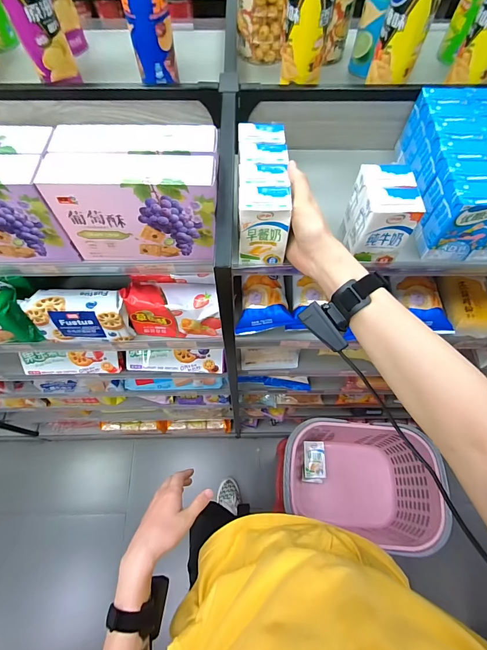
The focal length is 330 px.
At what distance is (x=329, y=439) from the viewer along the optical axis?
1102 millimetres

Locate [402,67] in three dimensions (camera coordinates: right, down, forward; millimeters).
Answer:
(246, -397, 515)

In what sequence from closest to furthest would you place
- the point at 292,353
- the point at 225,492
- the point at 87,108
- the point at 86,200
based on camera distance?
the point at 86,200
the point at 87,108
the point at 292,353
the point at 225,492

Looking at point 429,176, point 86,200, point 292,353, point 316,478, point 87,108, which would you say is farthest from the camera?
point 316,478

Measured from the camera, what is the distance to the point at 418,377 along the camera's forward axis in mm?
340

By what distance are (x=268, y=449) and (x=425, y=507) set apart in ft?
2.605

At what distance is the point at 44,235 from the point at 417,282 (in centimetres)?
62.3

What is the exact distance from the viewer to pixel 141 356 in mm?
741

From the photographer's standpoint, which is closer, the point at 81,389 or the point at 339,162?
the point at 339,162

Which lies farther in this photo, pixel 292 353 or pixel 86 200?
pixel 292 353

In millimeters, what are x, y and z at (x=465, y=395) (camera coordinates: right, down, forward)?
(213, 68, 314)

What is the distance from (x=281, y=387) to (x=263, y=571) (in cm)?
55.4

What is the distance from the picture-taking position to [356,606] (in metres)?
0.315

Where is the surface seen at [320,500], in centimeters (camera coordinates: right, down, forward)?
(25.0, 56.6, 105.4)

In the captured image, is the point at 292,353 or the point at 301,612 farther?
the point at 292,353

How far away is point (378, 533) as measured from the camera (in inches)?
38.34

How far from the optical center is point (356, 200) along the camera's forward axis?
45.3cm

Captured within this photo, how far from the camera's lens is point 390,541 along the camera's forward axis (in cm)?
88.1

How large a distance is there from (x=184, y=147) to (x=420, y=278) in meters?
0.481

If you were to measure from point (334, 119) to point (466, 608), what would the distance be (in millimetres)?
1019

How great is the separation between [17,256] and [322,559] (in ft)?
1.891

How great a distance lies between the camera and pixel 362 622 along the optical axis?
0.287 m

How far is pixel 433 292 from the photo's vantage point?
24.22 inches
